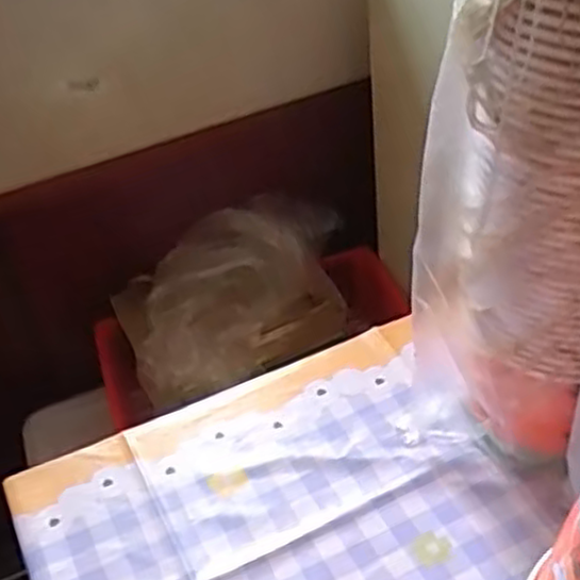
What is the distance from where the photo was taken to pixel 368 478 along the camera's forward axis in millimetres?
692

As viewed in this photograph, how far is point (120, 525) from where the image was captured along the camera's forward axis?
2.196 feet

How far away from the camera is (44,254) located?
1139 millimetres

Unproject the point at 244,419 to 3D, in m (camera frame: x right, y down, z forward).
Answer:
(-0.044, 0.128, 0.754)

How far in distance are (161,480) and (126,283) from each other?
57.7cm

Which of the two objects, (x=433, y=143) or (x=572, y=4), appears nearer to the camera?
(x=572, y=4)

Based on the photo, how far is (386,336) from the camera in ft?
2.722

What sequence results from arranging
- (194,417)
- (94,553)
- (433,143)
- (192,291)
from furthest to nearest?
(192,291) → (194,417) → (94,553) → (433,143)

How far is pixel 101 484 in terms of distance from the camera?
0.701 m

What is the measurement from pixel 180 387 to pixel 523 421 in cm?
47.0

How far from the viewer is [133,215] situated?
3.864 feet

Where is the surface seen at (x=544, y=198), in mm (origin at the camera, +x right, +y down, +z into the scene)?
(159, -55, 497)

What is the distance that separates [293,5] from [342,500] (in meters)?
0.786

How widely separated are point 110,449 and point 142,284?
1.581ft

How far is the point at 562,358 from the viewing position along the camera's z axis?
0.575m

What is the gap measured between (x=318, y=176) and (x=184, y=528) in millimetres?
714

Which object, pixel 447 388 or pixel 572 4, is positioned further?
pixel 447 388

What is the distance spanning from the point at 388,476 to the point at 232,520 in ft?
0.478

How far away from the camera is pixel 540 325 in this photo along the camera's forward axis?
0.558 metres

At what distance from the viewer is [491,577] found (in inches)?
23.75

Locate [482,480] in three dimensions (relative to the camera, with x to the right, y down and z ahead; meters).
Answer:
(0.172, 0.171, 0.679)

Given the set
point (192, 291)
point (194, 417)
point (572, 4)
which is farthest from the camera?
point (192, 291)

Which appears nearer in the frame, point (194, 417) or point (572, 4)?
point (572, 4)
